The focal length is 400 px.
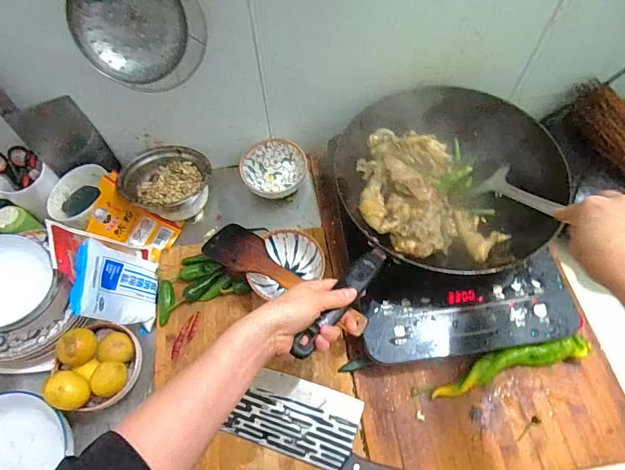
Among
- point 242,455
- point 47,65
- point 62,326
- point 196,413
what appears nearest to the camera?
point 196,413

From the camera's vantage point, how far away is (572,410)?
538mm

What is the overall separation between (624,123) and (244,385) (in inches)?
27.17

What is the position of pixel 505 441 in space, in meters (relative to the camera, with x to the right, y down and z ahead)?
(0.253, 0.271, 0.523)

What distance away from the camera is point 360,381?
564 mm

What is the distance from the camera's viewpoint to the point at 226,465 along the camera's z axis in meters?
0.52

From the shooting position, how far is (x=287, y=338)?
0.41 metres

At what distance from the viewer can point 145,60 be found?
442mm

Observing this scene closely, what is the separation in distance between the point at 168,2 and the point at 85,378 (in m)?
0.46

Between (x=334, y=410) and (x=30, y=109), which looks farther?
(x=30, y=109)

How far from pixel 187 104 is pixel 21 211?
31.5cm

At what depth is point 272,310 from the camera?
1.316 ft

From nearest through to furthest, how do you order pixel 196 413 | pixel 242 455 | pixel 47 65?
pixel 196 413 → pixel 242 455 → pixel 47 65

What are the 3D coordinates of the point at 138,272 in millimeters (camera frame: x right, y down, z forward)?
(-266, 57, 607)

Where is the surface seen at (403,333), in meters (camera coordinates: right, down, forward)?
(0.125, 0.134, 0.543)

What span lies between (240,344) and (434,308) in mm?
302

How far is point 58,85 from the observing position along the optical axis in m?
0.68

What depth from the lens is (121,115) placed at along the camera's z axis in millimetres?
634

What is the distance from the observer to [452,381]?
0.55 metres

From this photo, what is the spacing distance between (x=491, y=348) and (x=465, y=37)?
1.491 feet

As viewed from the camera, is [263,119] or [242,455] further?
[263,119]

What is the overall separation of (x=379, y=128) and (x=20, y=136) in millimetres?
555

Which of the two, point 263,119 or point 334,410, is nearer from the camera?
point 334,410
